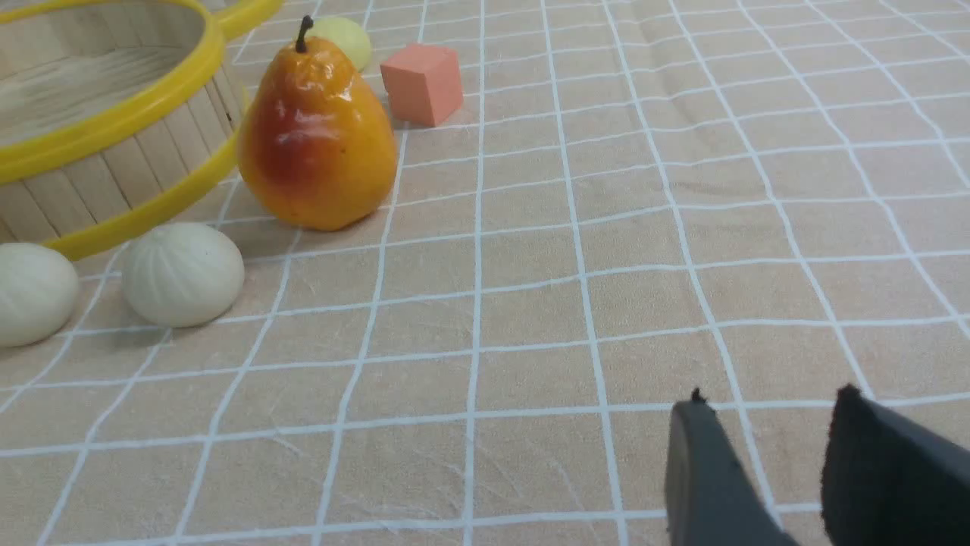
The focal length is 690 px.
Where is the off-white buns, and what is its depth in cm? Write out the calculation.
Position in the image: (29, 291)
Edges: (39, 246), (39, 340)
Size in the image = 340 - 246 = 94 px
True size ≈ 4.5 cm
Distance from the camera = focal length · true size / size in the image = 690 · 4.5 / 94 = 33.0 cm
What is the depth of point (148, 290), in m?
0.318
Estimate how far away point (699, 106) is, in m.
0.417
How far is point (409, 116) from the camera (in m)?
0.447
